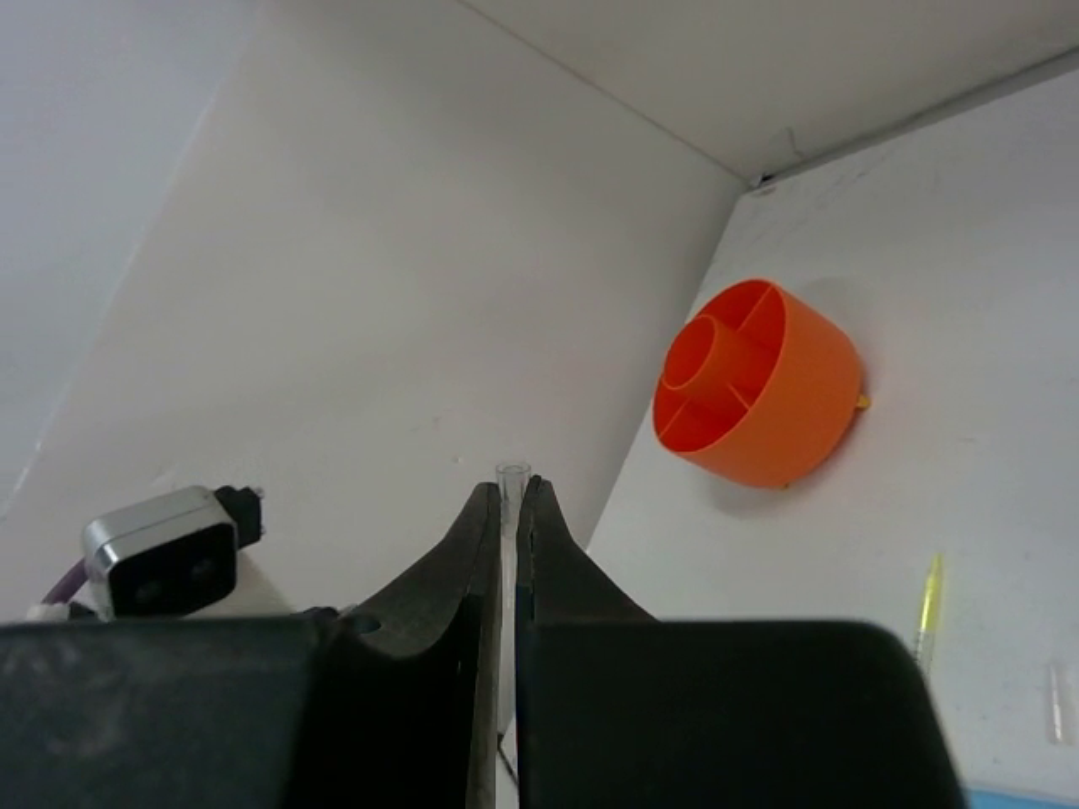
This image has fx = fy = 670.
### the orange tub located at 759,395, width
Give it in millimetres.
143

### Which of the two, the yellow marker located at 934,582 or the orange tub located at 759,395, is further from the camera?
orange tub

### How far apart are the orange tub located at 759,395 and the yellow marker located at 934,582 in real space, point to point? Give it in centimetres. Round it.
16

